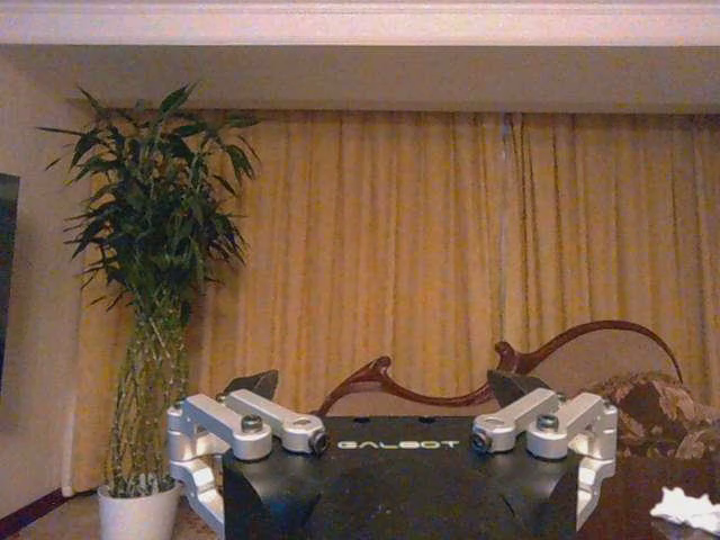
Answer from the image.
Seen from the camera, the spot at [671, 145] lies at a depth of 2.7 m.
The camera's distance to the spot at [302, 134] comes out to 2.7 m.
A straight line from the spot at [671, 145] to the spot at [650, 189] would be 0.3 m long.
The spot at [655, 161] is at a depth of 2.7 m.
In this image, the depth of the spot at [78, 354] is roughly 2.6 m.
